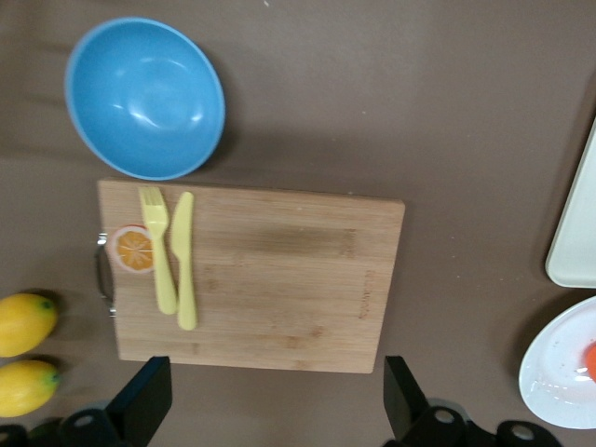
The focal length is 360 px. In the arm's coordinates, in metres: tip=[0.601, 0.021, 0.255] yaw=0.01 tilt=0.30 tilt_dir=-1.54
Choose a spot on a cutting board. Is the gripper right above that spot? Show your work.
Cutting board: at (292, 265)
Where the gripper would land: (289, 199)
Error right in the image ≈ 0.002 m
Error up in the image ≈ -0.079 m
Image right, in the arm's axes = (cos(yaw), sin(yaw)) = (cos(0.01), sin(0.01)) = (1.000, 0.010)
Image up, in the arm's axes = (-sin(yaw), cos(yaw)) = (-0.010, 1.000)
Move = error right × image right + error up × image up = 0.002 × (1.000, 0.010) + (-0.079) × (-0.010, 1.000) = (0.003, -0.079) m
New position = tip + move = (0.601, 0.021) + (0.003, -0.079) = (0.604, -0.058) m
Distance to move = √(0.003² + (-0.079)²) = 0.079 m
Lined up (within 0.02 m)? 0.079 ≥ 0.02, so no
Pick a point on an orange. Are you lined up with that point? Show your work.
Orange: at (131, 249)
Where the gripper would land: (289, 199)
Error right in the image ≈ -0.178 m
Error up in the image ≈ -0.052 m
Image right, in the arm's axes = (cos(yaw), sin(yaw)) = (cos(0.01), sin(0.01)) = (1.000, 0.010)
Image up, in the arm's axes = (-sin(yaw), cos(yaw)) = (-0.010, 1.000)
Move = error right × image right + error up × image up = -0.178 × (1.000, 0.010) + (-0.052) × (-0.010, 1.000) = (-0.177, -0.054) m
New position = tip + move = (0.601, 0.021) + (-0.177, -0.054) = (0.424, -0.033) m
Distance to move = √((-0.177)² + (-0.054)²) = 0.185 m
Lined up (within 0.02 m)? 0.185 ≥ 0.02, so no
